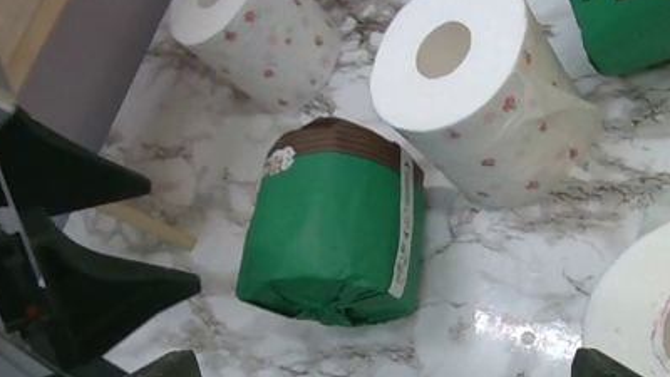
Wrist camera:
If a flashlight at the green-wrapped paper towel roll @ (334, 235) were aimed straight at the white roll @ (468, 79), which way across the photo would its beam point, left or right?
(a) left (b) right
Answer:
(b) right
If the picture were flipped upside down, would the green-wrapped paper towel roll @ (334, 235) be below the white roll @ (468, 79)?
(a) no (b) yes
Answer:
(a) no
Would panning the wrist camera slightly left bring the white roll @ (468, 79) nearer the image centre?
(a) no (b) yes
Answer:
(a) no
In a y-up frame laid over the photo, is the y component of the offset vector from the white roll @ (468, 79) toward the green-wrapped paper towel roll @ (334, 235) negative or positive?
(a) negative (b) positive
Answer:
(a) negative
